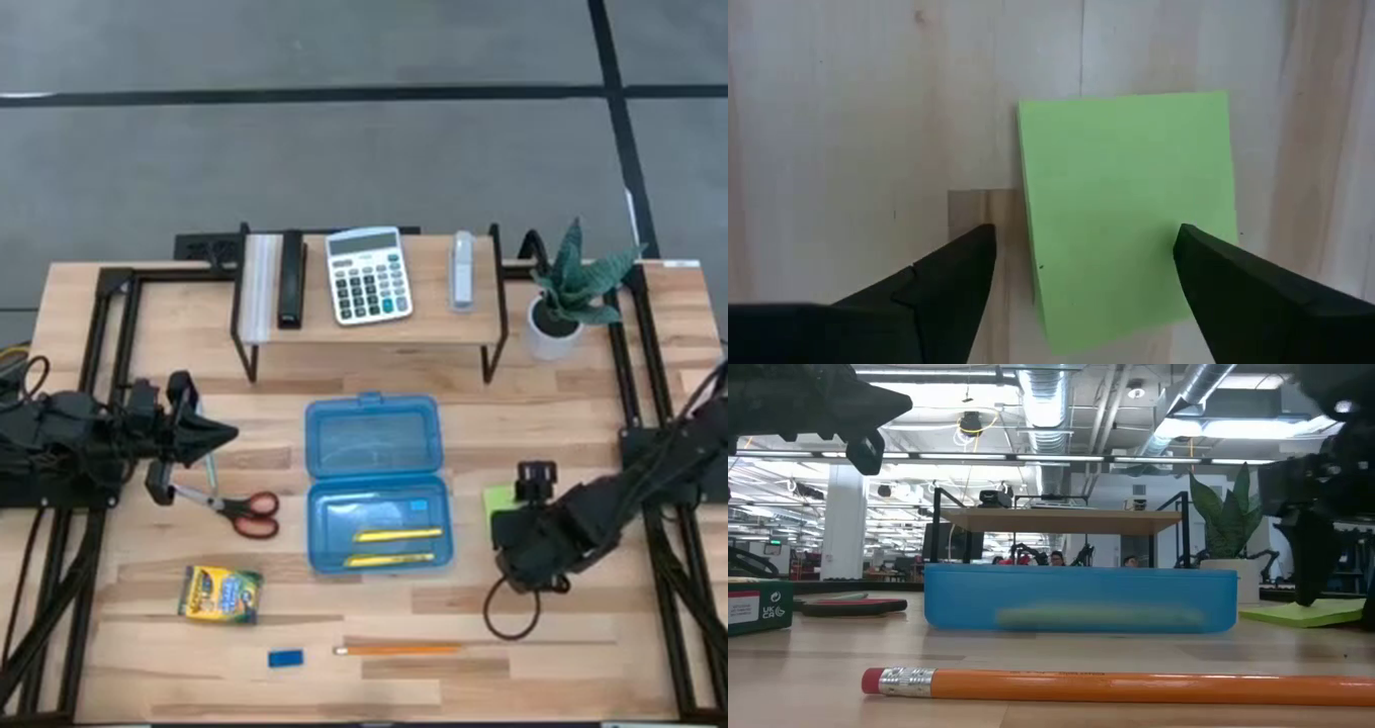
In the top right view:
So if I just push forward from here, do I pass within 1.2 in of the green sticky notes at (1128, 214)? yes
